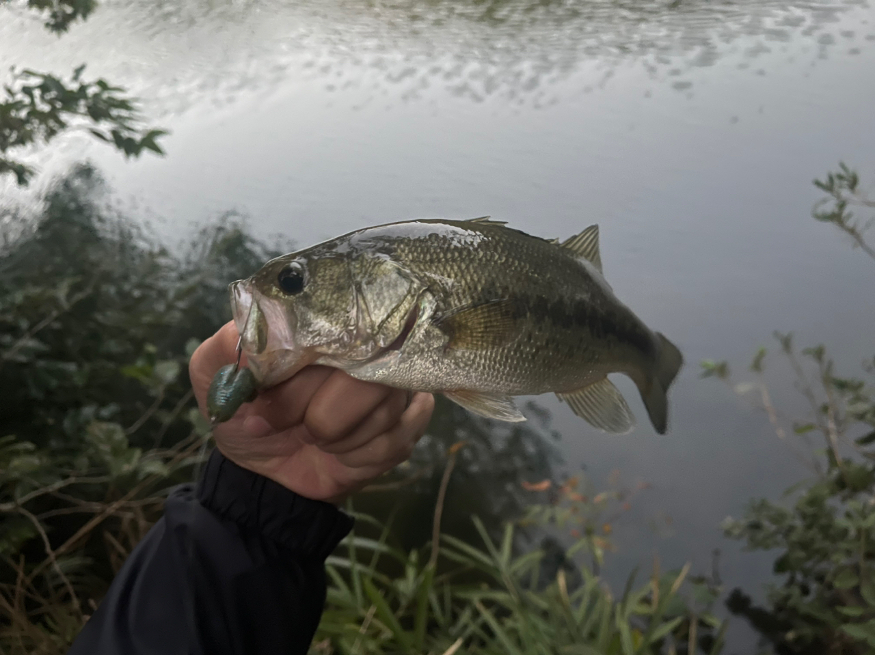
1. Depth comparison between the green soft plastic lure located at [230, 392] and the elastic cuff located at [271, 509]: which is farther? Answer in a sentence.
The elastic cuff is farther.
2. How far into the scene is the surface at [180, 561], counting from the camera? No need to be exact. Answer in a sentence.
The depth is 14 in.
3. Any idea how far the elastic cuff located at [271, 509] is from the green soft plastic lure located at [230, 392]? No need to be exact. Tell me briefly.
5 in
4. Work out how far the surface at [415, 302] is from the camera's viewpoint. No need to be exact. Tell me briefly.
Somewhere near 11 in.
